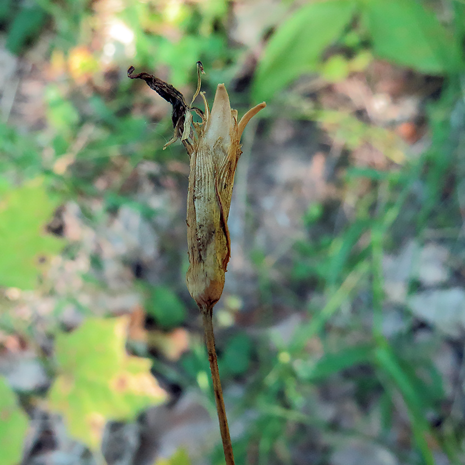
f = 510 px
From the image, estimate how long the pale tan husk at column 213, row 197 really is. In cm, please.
Approximately 4.5 centimeters.
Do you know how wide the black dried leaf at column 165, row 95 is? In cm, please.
Approximately 0.3 centimeters.
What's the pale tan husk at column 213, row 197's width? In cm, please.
Approximately 0.8 centimeters.
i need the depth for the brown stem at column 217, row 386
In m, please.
Approximately 0.096 meters.
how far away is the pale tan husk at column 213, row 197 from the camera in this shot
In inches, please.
Approximately 4.0 inches.
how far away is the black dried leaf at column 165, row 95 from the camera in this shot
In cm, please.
Approximately 10.9 centimeters.
